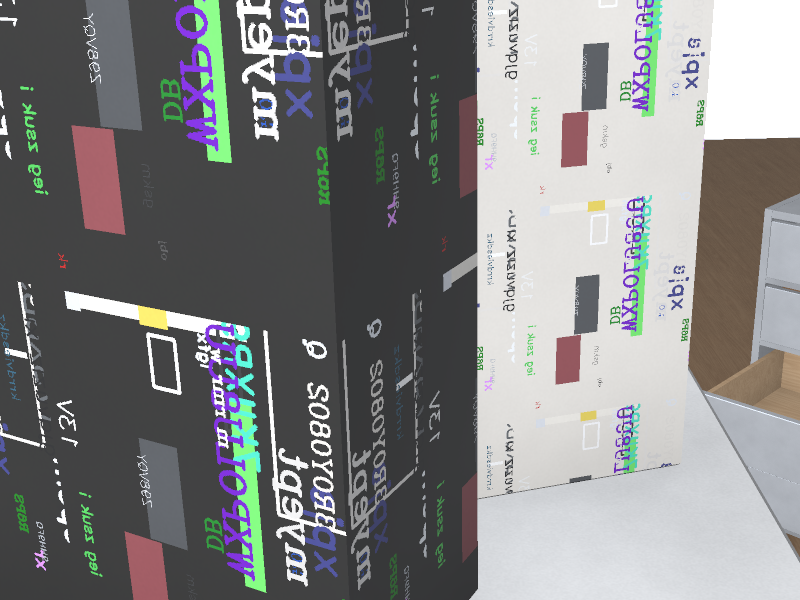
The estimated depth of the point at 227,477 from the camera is 21.2 cm.
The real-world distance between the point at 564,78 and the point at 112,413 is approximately 13.3 cm.
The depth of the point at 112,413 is 22.3 cm.
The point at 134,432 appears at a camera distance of 22.1 cm.
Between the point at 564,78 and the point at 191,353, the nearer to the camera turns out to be the point at 191,353.
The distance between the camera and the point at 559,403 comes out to 30.0 cm.
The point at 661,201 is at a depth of 28.8 cm.
